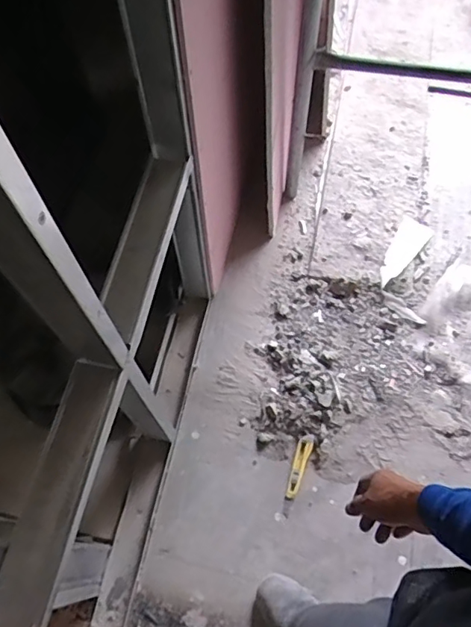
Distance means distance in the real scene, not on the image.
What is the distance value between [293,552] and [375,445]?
31.7 centimetres

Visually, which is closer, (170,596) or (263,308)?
(170,596)

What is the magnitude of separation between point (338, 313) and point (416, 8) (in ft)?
4.542

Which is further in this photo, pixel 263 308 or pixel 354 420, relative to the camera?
pixel 263 308

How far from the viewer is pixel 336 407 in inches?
52.82

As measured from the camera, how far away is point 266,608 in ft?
3.821

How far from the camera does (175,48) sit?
74.8 cm

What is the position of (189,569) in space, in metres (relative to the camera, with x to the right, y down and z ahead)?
(-0.103, 0.575, 1.211)

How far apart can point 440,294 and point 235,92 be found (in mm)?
779

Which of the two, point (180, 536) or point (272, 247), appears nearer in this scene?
point (180, 536)

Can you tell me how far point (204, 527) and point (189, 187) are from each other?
30.57 inches

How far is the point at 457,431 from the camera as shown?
1335 mm

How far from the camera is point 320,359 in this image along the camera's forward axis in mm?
1400

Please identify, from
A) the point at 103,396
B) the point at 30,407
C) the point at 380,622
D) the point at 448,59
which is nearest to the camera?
the point at 380,622

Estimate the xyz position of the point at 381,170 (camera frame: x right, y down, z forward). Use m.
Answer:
(0.462, -0.452, 1.647)

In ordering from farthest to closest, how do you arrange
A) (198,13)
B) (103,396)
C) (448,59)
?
(448,59), (198,13), (103,396)

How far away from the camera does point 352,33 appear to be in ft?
6.310

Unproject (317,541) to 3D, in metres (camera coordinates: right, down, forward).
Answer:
(0.189, 0.525, 1.245)

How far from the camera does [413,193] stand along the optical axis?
162.8 centimetres

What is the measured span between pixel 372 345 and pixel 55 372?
83.1 centimetres

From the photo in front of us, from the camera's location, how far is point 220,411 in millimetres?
1368

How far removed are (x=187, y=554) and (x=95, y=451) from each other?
59.9cm

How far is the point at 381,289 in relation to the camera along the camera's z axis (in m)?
1.475
